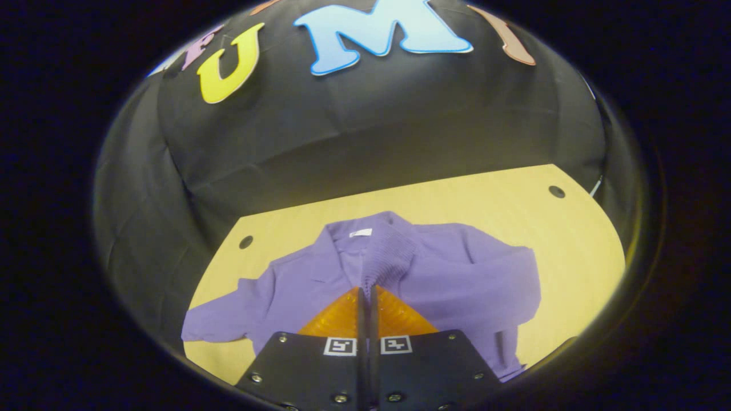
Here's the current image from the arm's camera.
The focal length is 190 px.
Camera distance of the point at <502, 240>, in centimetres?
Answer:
23.2
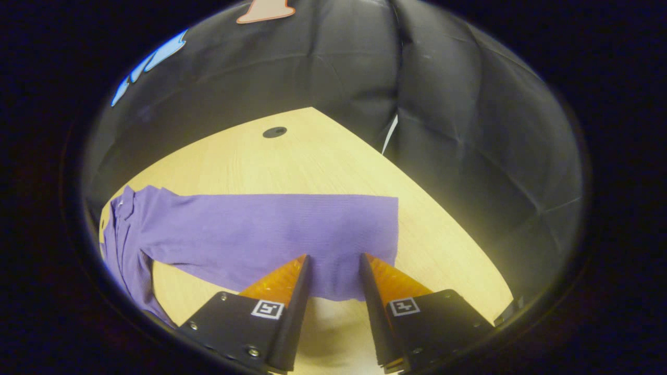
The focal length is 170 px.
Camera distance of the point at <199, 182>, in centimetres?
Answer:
23.3
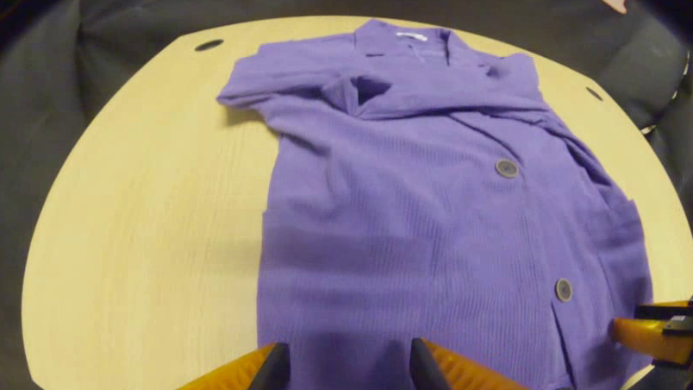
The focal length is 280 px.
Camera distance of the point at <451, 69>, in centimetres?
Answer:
33.6
